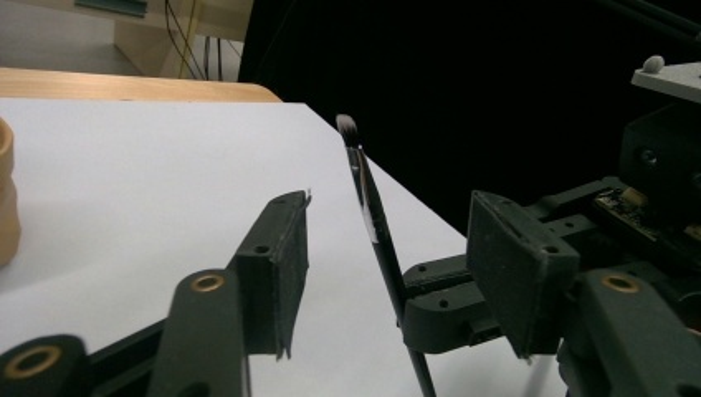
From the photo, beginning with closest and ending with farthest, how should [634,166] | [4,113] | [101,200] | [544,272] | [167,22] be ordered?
[544,272]
[634,166]
[101,200]
[4,113]
[167,22]

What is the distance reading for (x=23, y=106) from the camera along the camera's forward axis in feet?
1.013

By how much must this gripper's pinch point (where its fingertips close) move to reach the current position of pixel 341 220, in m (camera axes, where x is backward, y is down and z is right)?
(-0.268, 0.016, -0.020)

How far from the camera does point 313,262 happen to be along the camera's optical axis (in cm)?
31.4

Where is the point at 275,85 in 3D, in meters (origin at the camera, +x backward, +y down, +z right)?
(-1.479, -0.469, -0.314)

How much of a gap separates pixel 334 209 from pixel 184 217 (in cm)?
15.5

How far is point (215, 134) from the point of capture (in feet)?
1.332

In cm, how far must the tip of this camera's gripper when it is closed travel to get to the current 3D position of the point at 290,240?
3.9

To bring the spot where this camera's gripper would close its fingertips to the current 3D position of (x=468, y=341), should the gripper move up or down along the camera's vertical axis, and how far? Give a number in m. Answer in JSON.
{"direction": "down", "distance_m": 0.041}

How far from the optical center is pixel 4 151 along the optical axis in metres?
0.170

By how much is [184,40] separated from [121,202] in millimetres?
1466

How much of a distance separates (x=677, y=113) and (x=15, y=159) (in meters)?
0.390

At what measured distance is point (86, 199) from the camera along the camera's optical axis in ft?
0.863

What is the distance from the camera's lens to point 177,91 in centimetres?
48.6

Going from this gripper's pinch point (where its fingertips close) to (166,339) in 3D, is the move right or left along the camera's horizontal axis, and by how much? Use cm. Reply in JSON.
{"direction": "left", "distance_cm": 3.8}

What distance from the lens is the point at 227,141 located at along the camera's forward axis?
406 mm

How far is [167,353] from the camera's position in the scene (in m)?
0.052

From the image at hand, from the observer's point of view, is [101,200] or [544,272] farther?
[101,200]

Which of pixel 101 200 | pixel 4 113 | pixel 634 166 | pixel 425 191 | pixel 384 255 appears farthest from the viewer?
pixel 425 191

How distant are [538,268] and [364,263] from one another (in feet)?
0.918

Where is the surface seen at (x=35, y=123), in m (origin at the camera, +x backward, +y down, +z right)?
(-0.300, -0.064, -0.266)

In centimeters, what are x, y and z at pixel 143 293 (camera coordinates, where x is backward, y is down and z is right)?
(-22.6, 6.0, -13.2)

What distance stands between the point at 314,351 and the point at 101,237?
0.166m

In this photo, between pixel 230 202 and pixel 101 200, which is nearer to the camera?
pixel 101 200

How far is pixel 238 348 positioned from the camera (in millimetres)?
53

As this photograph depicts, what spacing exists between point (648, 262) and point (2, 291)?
30.6cm

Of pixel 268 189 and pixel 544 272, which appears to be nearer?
pixel 544 272
